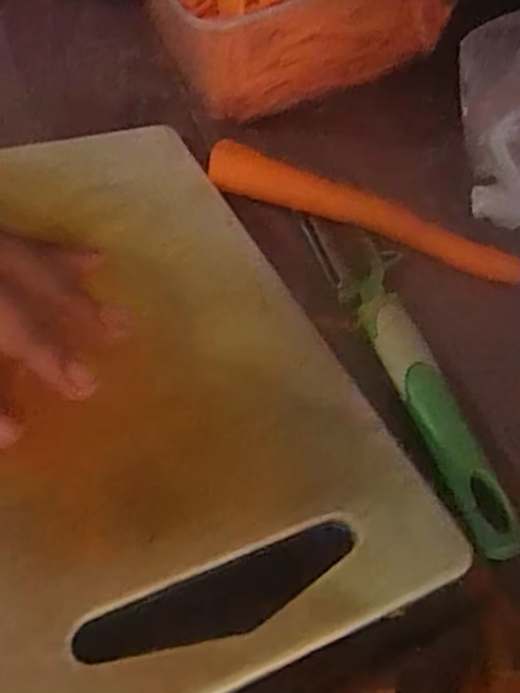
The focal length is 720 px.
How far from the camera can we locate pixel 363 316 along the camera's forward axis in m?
0.30

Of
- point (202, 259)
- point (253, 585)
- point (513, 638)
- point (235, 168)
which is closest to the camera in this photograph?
point (253, 585)

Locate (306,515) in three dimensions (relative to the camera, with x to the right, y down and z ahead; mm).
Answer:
(14, 51, 221)

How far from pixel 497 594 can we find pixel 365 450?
7.4 centimetres

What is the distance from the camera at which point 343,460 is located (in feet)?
0.77

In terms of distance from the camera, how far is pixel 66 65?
0.38m

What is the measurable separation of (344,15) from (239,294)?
5.65 inches

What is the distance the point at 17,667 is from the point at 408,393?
171mm

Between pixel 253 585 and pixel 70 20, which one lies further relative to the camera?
pixel 70 20

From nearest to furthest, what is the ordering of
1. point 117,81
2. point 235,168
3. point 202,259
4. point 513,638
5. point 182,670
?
point 182,670, point 513,638, point 202,259, point 235,168, point 117,81

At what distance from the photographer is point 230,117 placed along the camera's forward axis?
35.2 cm

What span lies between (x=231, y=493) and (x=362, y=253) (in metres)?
0.14

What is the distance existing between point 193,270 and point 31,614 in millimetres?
142

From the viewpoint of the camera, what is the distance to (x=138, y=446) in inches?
8.76

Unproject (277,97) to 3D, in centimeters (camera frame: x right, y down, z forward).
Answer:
(0.8, -12.1, 34.8)

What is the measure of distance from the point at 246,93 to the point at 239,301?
122mm

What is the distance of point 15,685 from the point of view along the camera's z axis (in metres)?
0.18

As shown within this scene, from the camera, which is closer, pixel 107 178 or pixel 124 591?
pixel 124 591

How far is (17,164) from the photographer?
310mm

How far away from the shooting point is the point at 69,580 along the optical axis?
0.642 feet

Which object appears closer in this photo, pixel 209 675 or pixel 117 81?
pixel 209 675

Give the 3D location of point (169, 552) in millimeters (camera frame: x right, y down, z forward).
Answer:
(-26, 58, 204)

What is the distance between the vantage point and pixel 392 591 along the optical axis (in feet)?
0.69
